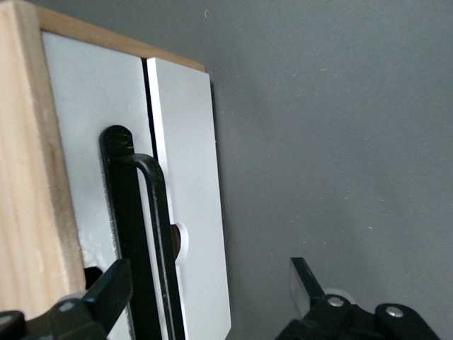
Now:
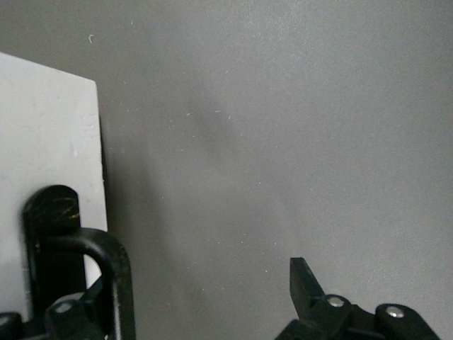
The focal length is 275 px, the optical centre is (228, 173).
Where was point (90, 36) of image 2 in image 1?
[206, 11]
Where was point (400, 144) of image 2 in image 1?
out of view
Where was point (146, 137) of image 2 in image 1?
[254, 99]
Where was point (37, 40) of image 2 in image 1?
[162, 22]
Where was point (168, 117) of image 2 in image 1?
[274, 80]
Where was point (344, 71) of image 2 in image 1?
out of view
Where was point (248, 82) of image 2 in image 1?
[356, 37]
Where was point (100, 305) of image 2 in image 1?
on the gripper
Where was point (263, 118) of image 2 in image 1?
[372, 73]
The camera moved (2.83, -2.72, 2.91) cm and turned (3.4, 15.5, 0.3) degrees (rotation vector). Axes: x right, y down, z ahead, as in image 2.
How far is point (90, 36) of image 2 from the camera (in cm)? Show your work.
Same point in image 1: (206, 11)
Lens distortion: small
Corrected for the turn = (206, 11) rotated by (-3.4, -15.5, -0.3) degrees = (129, 24)
Shift in x = 129 - 90 = 39 px
Pixels from centre = 129 - 228 = -99 px
Depth = (focal length * move right - pixels from centre * move ahead) / shift = (275 * 2.83 - (-99) * 2.91) / 39 = (778.25 - (-288.09)) / 39 = 1066.34 / 39 = 27.3 cm
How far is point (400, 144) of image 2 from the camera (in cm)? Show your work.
Same point in image 1: out of view, so can't triangulate
Depth: about 25.4 cm
